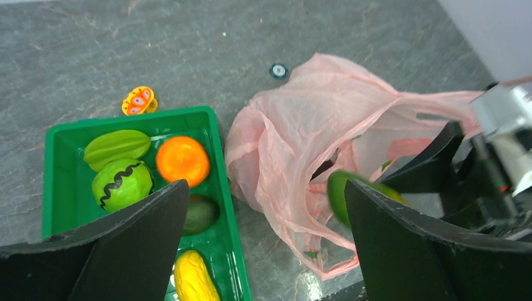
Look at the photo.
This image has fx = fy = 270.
- the plastic bag near (337,114) forward distance from tips along the gripper's axis: 21.1 centimetres
- L/R of the plastic bag near (337,114) w.r.t. gripper: right
